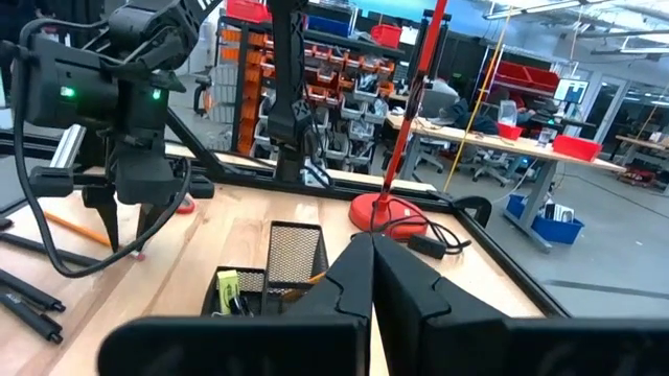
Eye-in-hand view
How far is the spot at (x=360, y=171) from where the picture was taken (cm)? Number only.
234.9
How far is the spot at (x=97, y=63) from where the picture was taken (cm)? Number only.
31.4
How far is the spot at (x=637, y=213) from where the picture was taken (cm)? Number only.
407.8
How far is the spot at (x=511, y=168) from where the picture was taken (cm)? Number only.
391.1
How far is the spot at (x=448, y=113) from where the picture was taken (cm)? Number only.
262.7
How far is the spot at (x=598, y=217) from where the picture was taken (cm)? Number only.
367.0
